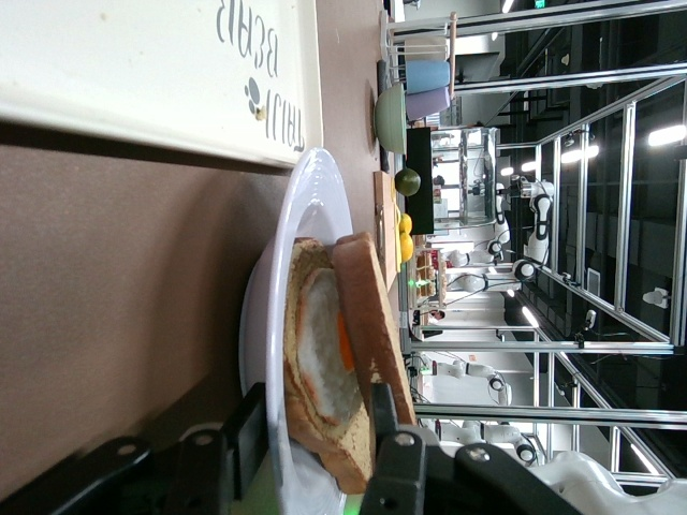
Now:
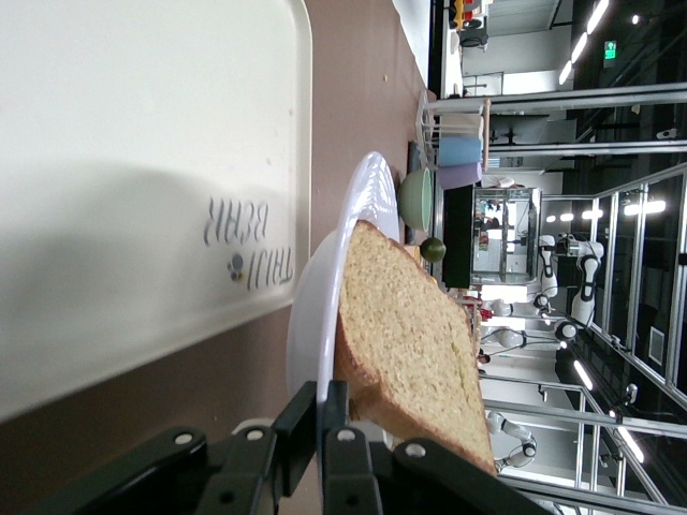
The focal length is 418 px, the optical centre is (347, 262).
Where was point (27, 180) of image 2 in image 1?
out of view
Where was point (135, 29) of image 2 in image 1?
out of view
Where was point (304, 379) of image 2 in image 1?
moved
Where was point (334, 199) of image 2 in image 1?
[330, 78]
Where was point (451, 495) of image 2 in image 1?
on the gripper
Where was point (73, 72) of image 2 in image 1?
out of view
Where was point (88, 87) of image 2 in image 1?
out of view
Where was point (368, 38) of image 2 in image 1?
out of view
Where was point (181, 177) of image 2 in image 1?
out of view
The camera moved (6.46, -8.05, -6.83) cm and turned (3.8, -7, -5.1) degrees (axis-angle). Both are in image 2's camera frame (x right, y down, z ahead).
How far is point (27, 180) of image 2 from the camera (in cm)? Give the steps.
In image 1: out of view, so can't triangulate
Depth ≈ 15.8 cm
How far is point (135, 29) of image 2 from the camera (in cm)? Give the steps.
In image 1: out of view, so can't triangulate
Depth ≈ 20.4 cm
